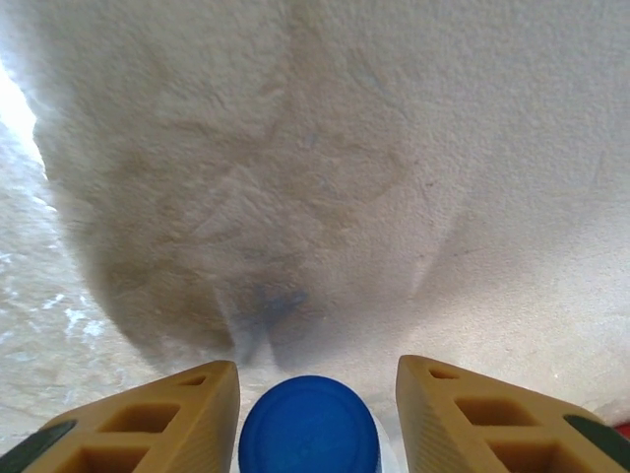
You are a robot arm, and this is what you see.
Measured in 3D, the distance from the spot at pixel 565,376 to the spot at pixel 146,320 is 17.7 cm.
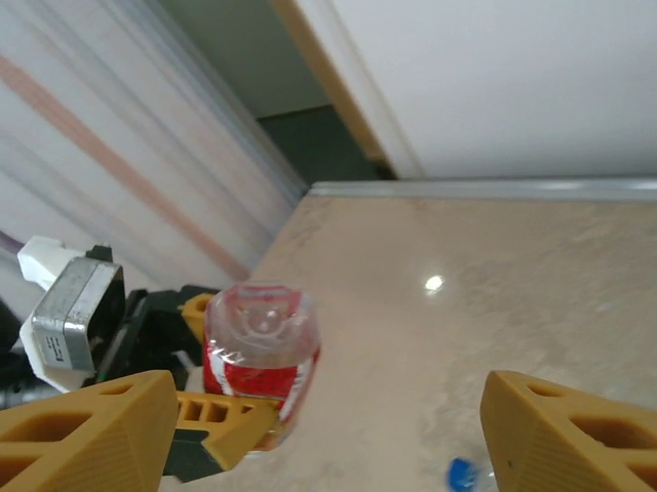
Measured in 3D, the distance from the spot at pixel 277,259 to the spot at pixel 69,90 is 47.0 cm.
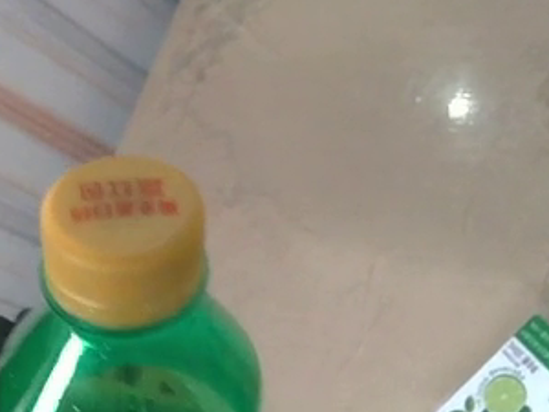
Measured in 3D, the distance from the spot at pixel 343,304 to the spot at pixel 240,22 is 34.6 cm.
